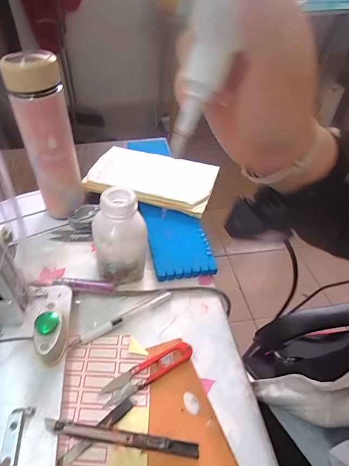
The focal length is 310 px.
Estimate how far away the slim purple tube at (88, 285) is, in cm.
38.5
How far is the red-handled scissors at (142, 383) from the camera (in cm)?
31.5
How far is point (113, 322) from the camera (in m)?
0.35
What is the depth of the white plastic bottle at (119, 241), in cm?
36.6
